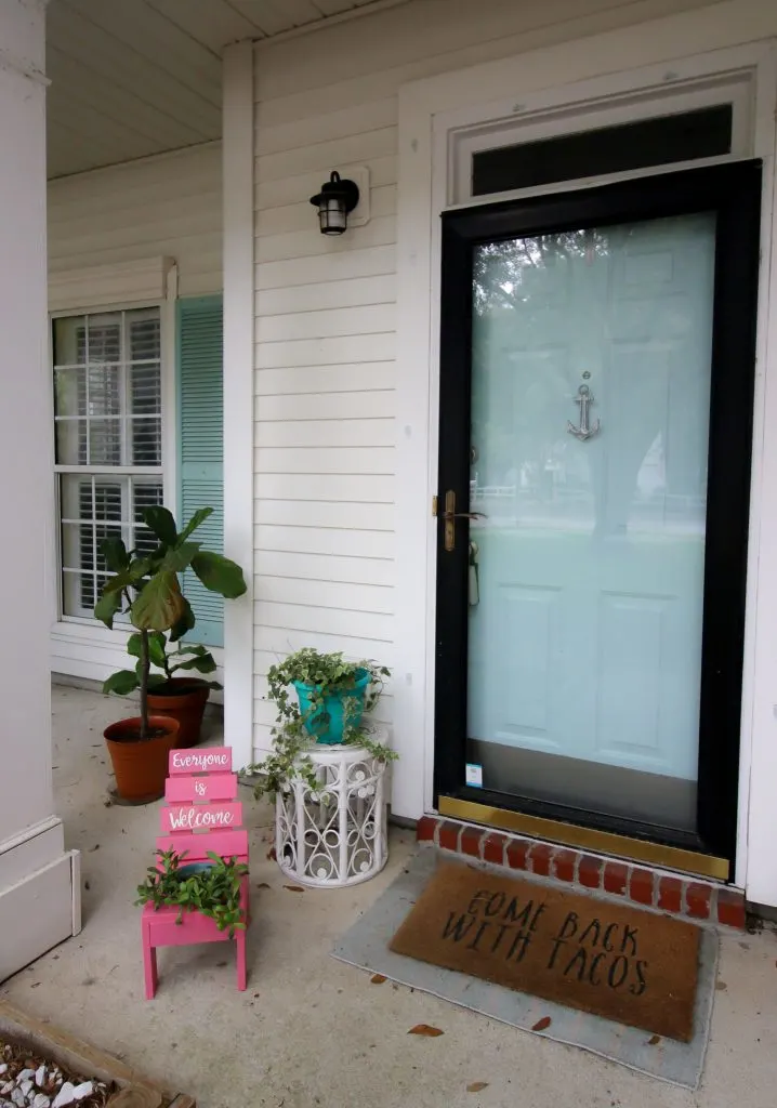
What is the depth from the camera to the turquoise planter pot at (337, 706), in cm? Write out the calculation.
Opposite edges: (364, 668), (316, 743)
Actual size parallel to the image plane ≈ 30.0 cm
Size in the image = sqrt((364 - 316)^2 + (743 - 668)^2) = 89 px
Focal length ≈ 720 px
Distance from the camera = focal length * actual size / size in the image = 720 * 30.0 / 89 = 242.7 cm
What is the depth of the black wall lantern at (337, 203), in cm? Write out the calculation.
Opposite edges: (353, 181), (322, 234)
Actual size parallel to the image plane ≈ 22.5 cm
Size in the image = sqrt((353 - 322)^2 + (234 - 181)^2) = 61 px
Distance from the camera = focal length * actual size / size in the image = 720 * 22.5 / 61 = 265.6 cm
